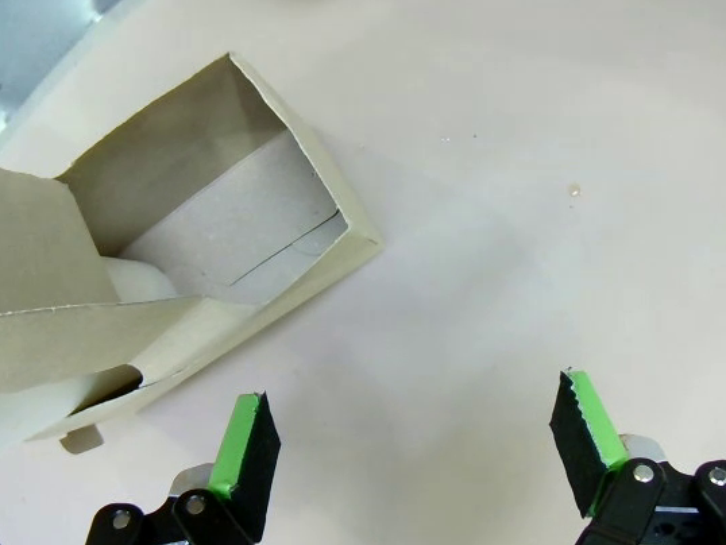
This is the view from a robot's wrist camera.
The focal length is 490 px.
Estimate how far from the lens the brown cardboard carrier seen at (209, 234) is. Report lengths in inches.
Roughly 10.4 inches
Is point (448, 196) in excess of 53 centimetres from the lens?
No
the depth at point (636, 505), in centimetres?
Roughly 7.3 centimetres
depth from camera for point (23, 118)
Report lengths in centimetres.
Roughly 30.4 centimetres
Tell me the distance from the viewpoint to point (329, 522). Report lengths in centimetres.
Roughly 24.2 centimetres
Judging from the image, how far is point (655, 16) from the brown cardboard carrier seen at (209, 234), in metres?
Roughly 0.288 metres
